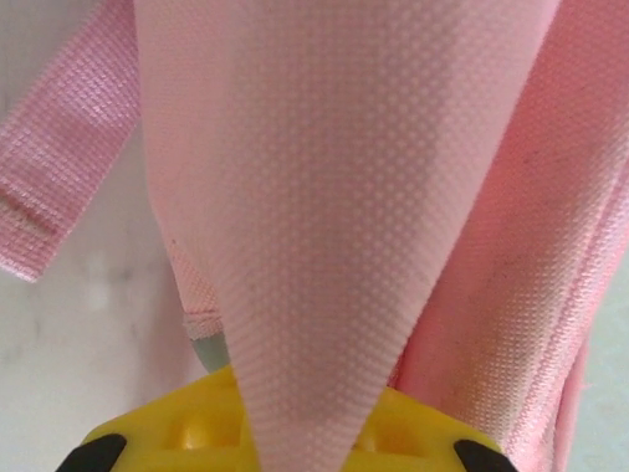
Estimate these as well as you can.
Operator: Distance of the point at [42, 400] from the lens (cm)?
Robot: Around 10 centimeters.
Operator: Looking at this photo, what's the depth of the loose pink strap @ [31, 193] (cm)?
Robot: Around 9 centimeters.
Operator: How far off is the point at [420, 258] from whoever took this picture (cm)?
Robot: Around 5 centimeters.
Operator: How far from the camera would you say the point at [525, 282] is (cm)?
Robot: Around 8 centimeters.
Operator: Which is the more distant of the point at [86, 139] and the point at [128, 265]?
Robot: The point at [128, 265].
